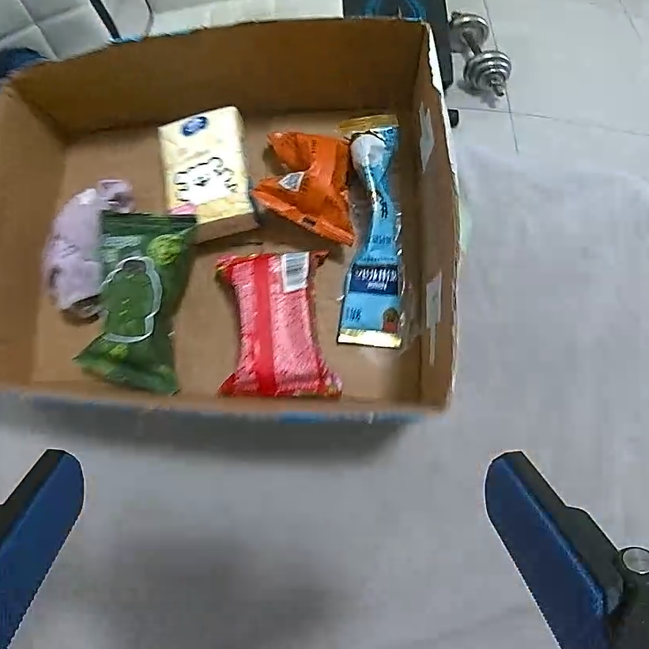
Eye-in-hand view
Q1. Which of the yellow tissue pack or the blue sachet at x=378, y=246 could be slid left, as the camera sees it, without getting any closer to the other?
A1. the yellow tissue pack

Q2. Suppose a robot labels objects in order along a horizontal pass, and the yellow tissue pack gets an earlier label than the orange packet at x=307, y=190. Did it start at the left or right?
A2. left

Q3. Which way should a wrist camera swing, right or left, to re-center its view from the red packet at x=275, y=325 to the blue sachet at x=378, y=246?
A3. right

